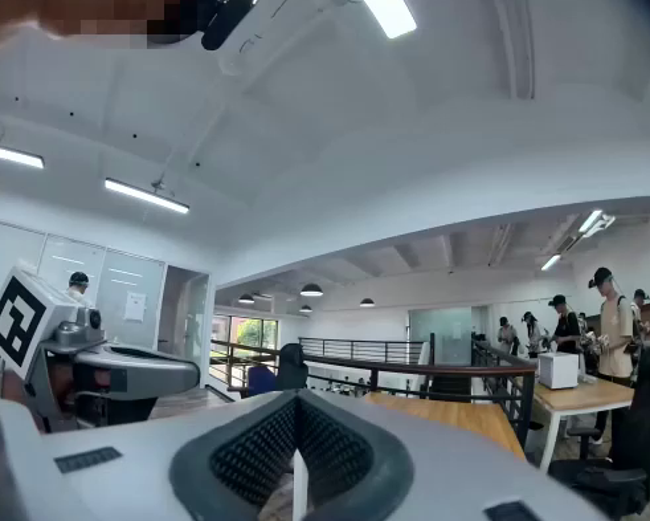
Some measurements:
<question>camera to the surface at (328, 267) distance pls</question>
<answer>663.7cm.</answer>
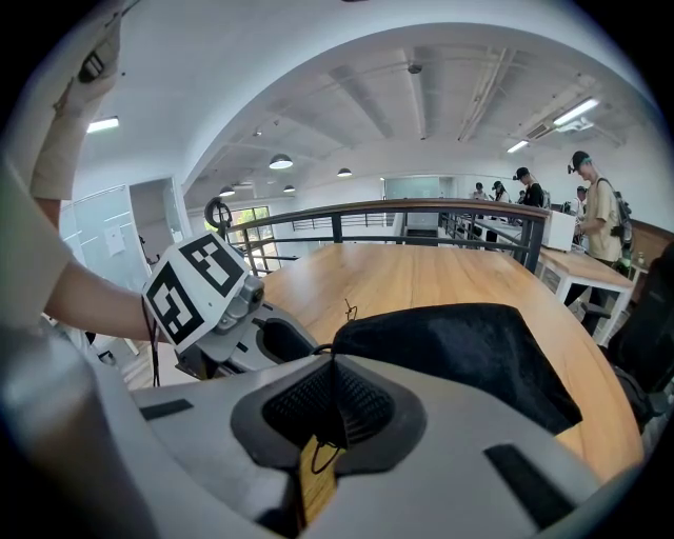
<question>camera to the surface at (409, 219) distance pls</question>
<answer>610.3cm.</answer>
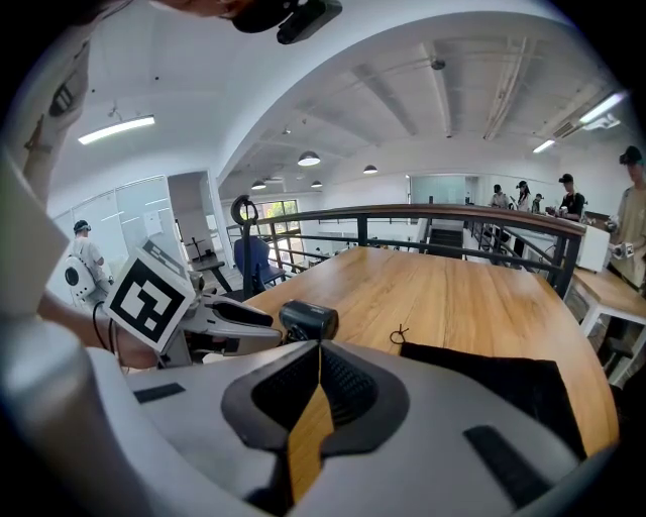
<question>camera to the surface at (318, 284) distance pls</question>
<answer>52.2cm.</answer>
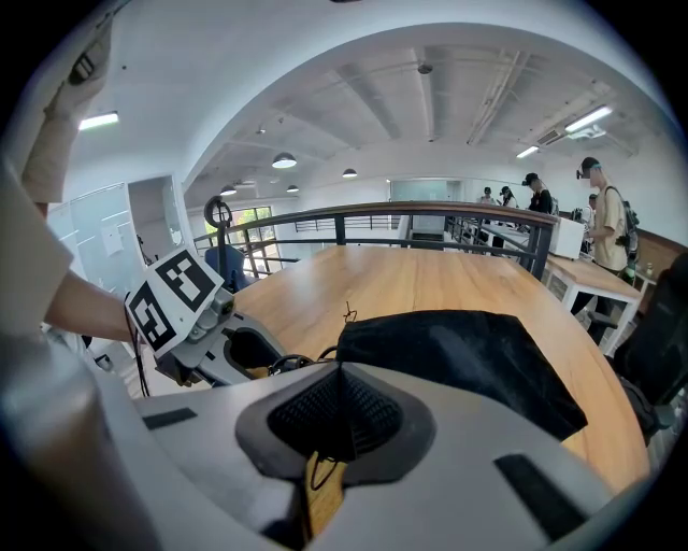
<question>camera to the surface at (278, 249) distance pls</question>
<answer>647.9cm.</answer>
